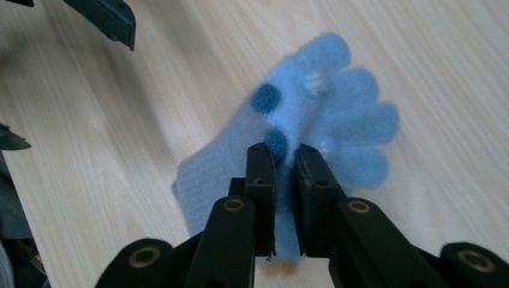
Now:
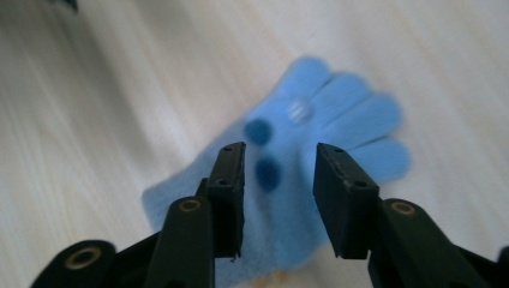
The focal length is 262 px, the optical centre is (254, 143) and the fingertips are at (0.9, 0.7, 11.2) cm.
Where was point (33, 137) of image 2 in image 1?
[81, 136]
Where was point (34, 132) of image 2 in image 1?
[82, 131]
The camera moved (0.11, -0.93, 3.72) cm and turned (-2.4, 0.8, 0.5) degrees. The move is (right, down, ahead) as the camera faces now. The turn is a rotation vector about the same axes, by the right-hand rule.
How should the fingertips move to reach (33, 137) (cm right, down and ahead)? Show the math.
Same point in image 1: (81, 136)
Lens distortion: small
Corrected for the turn = (81, 136) rotated by (2.4, -0.8, -0.5) degrees = (75, 126)
Parallax in x = 75 − 33 = 42 px
Pixels from centre = 75 − 254 = -179 px
Depth = (focal length × move right − pixels from centre × move ahead) / parallax = (262 × 0.11 − (-179) × 3.72) / 42 = (28.82 − (-665.88)) / 42 = 694.7 / 42 = 16.5 cm
Right of the camera ≈ -14.1 cm
Down from the camera ≈ -0.4 cm
From the fingertips = (right, down, depth) − fingertips = (-14.1, -0.4, 16.5) − (0.9, 0.7, 11.2) = (-15.0, -1.1, 5.3) cm
Would closing now pinch that exact spot? no
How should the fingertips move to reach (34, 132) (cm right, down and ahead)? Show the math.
Same point in image 1: (82, 131)
Lens distortion: small
Corrected for the turn = (82, 131) rotated by (2.4, -0.8, -0.5) degrees = (76, 121)
Parallax in x = 76 − 34 = 42 px
Pixels from centre = 76 − 254 = -178 px
Depth = (focal length × move right − pixels from centre × move ahead) / parallax = (262 × 0.11 − (-178) × 3.72) / 42 = (28.82 − (-662.16)) / 42 = 690.98 / 42 = 16.5 cm
Right of the camera = (x − centre x) × depth / focal length = (34 − 254) × 16.5 / 262 = -13.9 cm
Down from the camera = (y − centre y) × depth / focal length = (132 − 143) × 16.5 / 262 = -0.7 cm
From the fingertips = (right, down, depth) − fingertips = (-13.9, -0.7, 16.5) − (0.9, 0.7, 11.2) = (-14.8, -1.4, 5.3) cm
Would closing now pinch that exact spot? no
